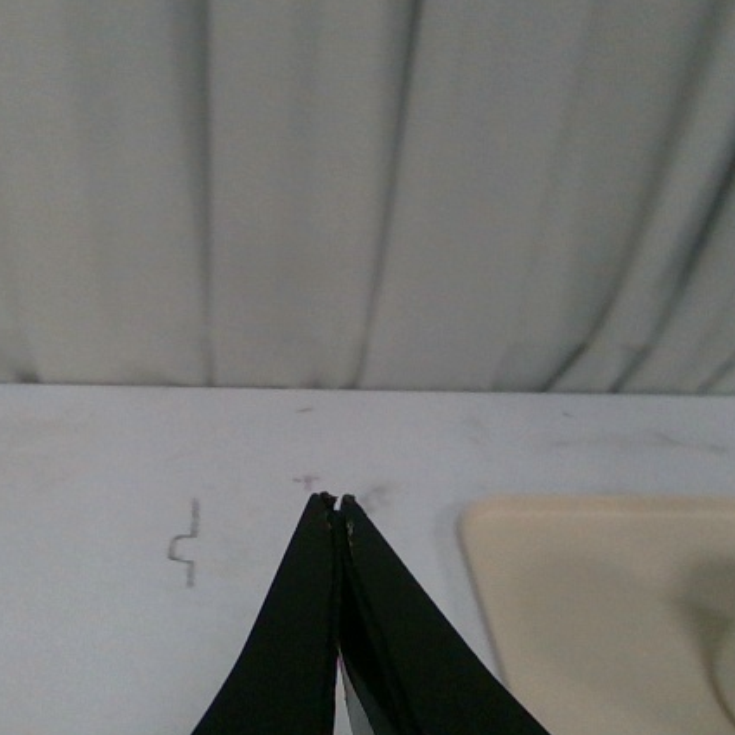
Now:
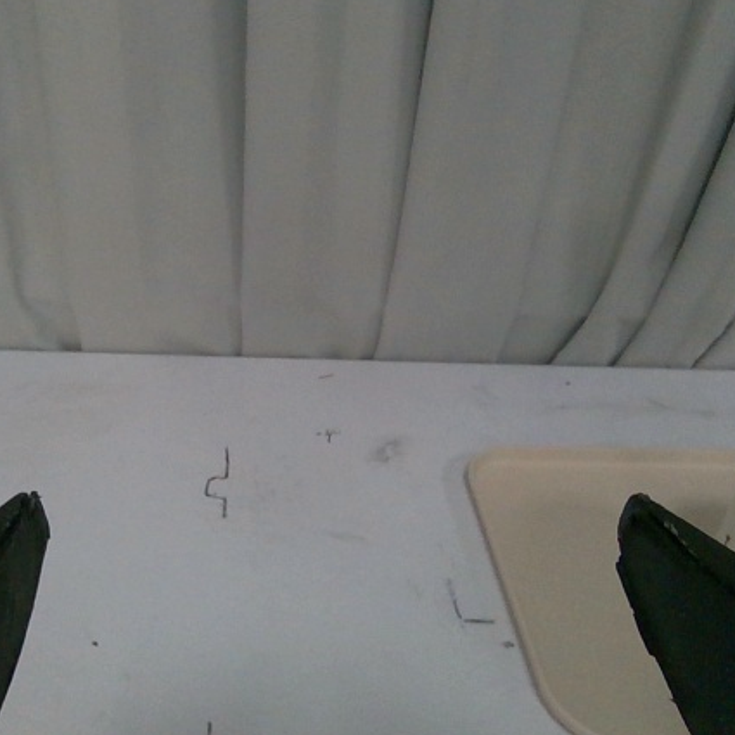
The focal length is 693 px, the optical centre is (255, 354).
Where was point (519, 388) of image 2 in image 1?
[515, 421]
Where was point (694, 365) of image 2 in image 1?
[703, 391]
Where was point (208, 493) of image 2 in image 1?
[173, 556]
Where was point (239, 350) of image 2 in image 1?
[210, 380]
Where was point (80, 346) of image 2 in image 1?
[37, 378]
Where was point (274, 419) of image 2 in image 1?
[247, 463]
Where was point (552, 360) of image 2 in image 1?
[550, 387]
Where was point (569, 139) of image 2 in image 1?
[572, 154]
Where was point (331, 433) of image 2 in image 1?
[310, 479]
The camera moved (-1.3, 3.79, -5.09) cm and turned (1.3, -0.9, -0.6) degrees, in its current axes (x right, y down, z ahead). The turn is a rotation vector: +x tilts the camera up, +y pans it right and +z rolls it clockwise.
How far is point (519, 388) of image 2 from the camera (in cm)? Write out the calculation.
Match in image 1: (515, 421)
Lens distortion: small
With the camera's turn undone = (515, 421) rotated by (-1.3, 0.9, 0.6) degrees = (527, 440)
Shift in y = 440 − 388 = 52 px
Pixels from centre = 440 − 354 = 86 px
Depth = (focal length × move down − pixels from centre × move ahead) ÷ shift = (693 × 3.79 − 86 × (-5.09)) ÷ 52 = (2626.47 − (-437.74)) ÷ 52 = 3064.21 ÷ 52 = 58.9 cm
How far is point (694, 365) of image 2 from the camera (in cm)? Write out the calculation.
Match in image 1: (703, 391)
Lens distortion: small
With the camera's turn undone = (703, 391) rotated by (-1.3, 0.9, 0.6) degrees = (719, 412)
Shift in y = 412 − 365 = 47 px
Pixels from centre = 412 − 354 = 58 px
Depth = (focal length × move down − pixels from centre × move ahead) ÷ shift = (693 × 3.79 − 58 × (-5.09)) ÷ 47 = (2626.47 − (-295.22)) ÷ 47 = 2921.69 ÷ 47 = 62.2 cm
